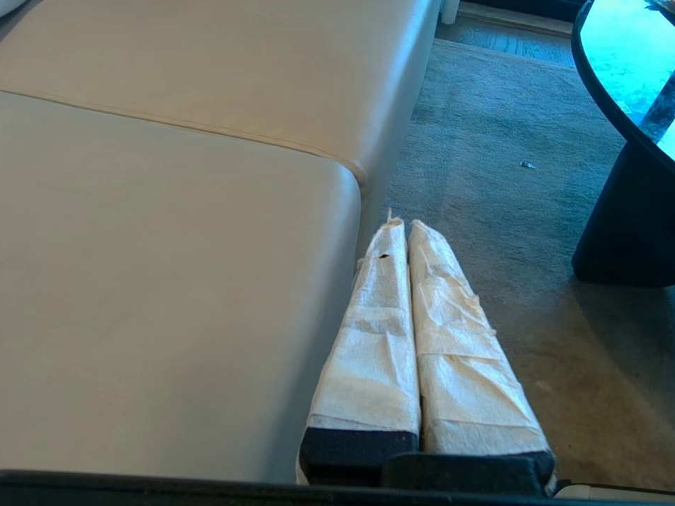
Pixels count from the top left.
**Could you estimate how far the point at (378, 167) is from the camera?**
54.7 cm.

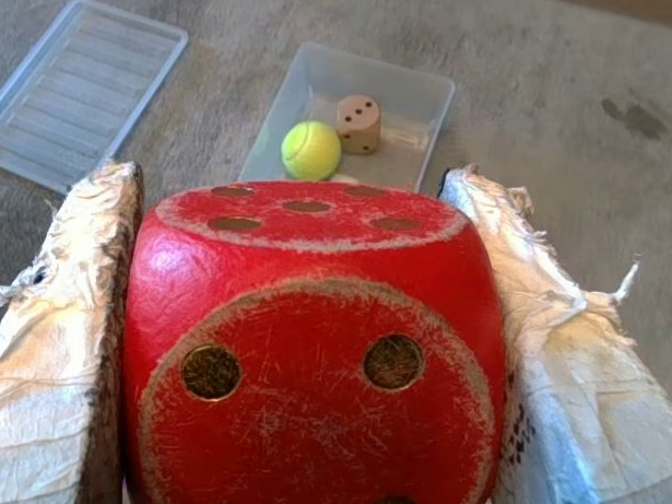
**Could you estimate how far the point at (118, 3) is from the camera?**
94.0 cm.

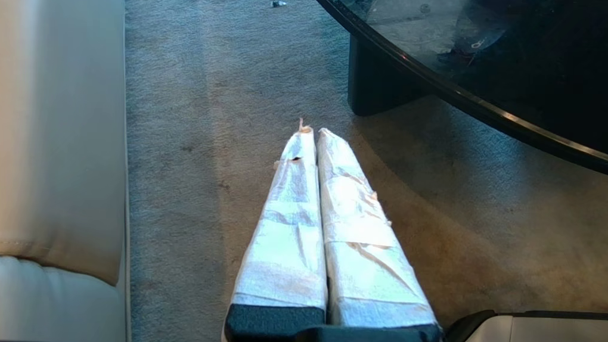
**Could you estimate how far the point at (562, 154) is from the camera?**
32.2 cm.

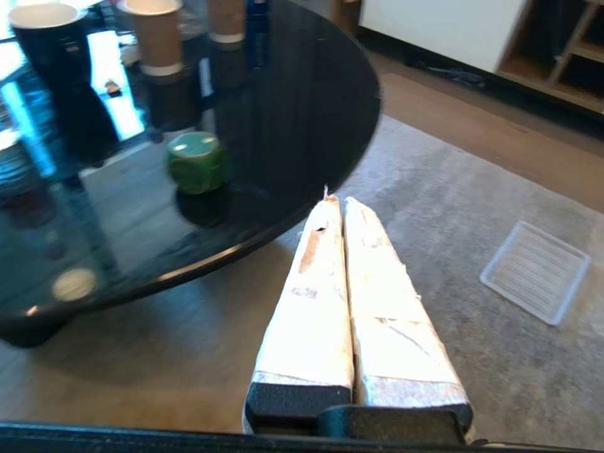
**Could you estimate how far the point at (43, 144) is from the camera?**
50.5 cm.

